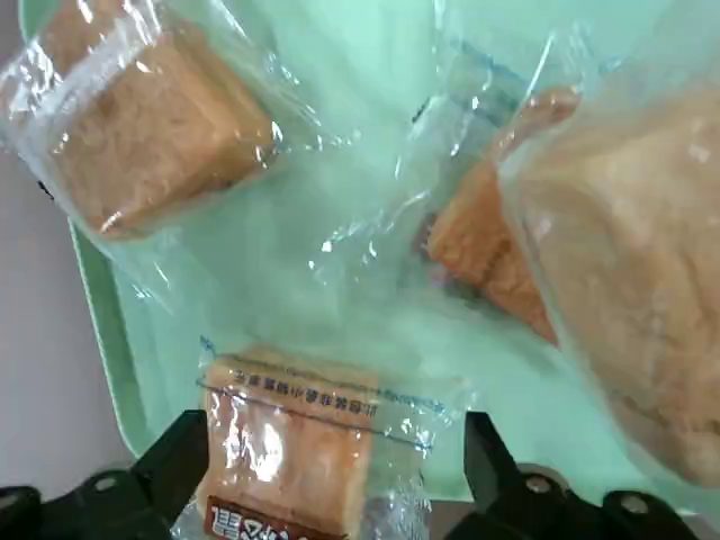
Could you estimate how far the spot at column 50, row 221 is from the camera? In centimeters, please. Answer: 23.0 centimeters
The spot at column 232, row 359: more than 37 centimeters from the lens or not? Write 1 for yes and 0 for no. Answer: 0
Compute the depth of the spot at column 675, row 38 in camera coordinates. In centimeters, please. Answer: 16.0 centimeters
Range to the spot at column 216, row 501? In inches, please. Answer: 7.2 inches
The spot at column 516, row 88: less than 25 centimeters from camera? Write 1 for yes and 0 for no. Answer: 1
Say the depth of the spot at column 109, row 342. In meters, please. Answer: 0.232 meters
